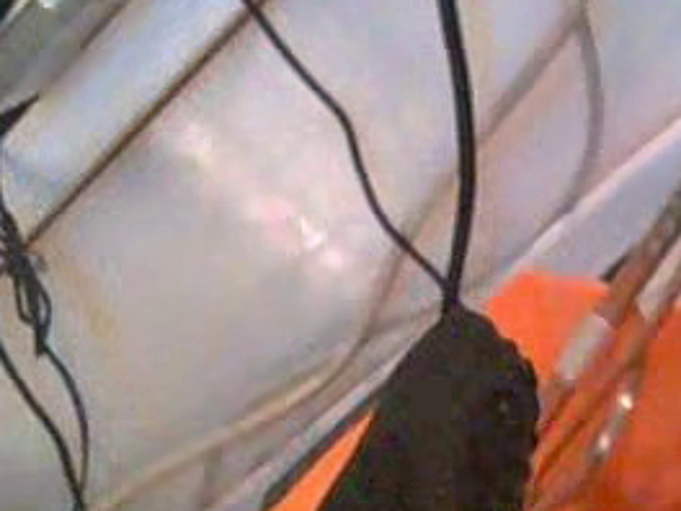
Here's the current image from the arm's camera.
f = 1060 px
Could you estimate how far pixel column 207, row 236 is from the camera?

52.2 cm

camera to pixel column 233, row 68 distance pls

48.7 cm

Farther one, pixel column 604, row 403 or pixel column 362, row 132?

Pixel column 362, row 132

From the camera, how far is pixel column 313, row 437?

53.1 cm

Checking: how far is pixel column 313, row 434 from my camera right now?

53.1 cm

